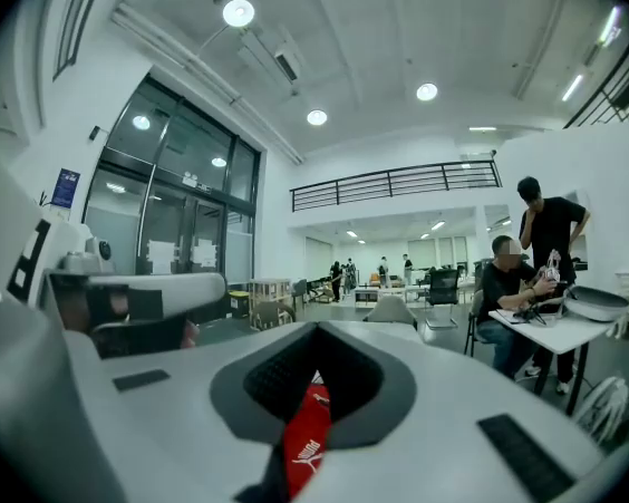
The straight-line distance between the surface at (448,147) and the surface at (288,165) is 4.97 m.
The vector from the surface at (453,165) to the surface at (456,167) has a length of 0.11 m.
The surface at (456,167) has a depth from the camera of 3.35 m.
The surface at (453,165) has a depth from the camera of 3.38 m.
